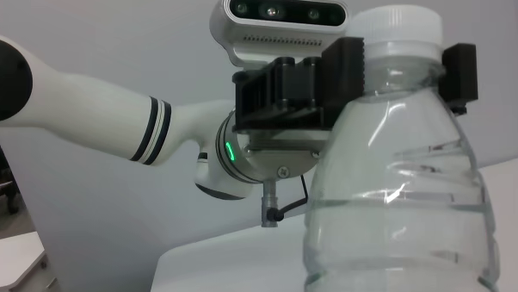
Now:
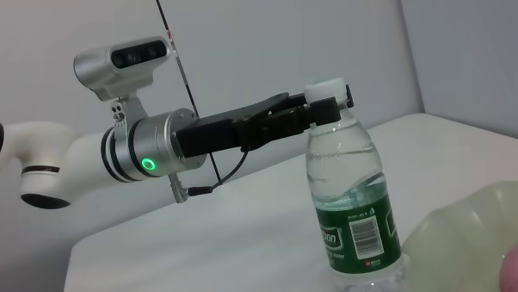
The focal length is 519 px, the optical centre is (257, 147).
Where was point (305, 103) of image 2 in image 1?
moved
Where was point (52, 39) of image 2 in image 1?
[157, 54]
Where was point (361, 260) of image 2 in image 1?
out of view
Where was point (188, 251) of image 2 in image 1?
[270, 287]
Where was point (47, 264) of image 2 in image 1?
[135, 270]
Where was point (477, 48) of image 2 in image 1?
out of view
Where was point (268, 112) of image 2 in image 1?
moved
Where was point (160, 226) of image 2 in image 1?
[244, 249]
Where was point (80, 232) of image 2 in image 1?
[168, 242]
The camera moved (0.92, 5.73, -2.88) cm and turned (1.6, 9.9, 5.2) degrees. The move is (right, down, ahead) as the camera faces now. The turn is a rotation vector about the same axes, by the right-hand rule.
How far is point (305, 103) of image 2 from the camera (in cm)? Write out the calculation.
Match in image 1: it moved, so can't triangulate
Depth ~ 41.2 cm
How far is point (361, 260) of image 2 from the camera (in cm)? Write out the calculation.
Match in image 1: out of view, so can't triangulate
Depth ~ 39.6 cm
